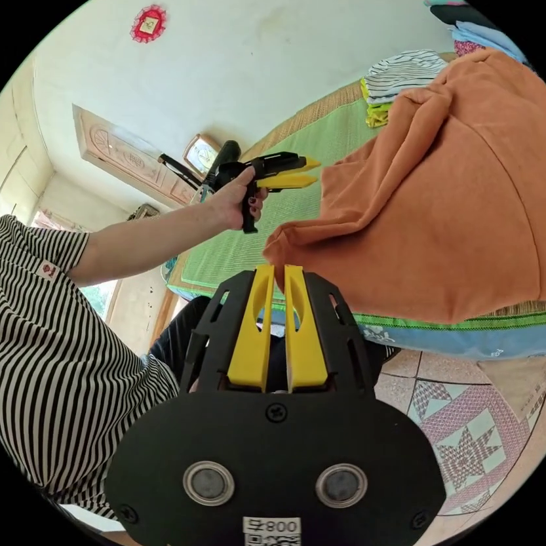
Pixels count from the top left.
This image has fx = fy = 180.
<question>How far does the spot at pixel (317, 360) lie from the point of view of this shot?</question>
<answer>roughly 6.5 cm</answer>
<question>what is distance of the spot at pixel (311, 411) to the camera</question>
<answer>roughly 4.4 cm</answer>
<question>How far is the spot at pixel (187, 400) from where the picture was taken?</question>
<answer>roughly 4.6 cm</answer>
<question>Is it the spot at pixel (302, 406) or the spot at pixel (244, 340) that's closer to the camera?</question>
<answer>the spot at pixel (302, 406)</answer>
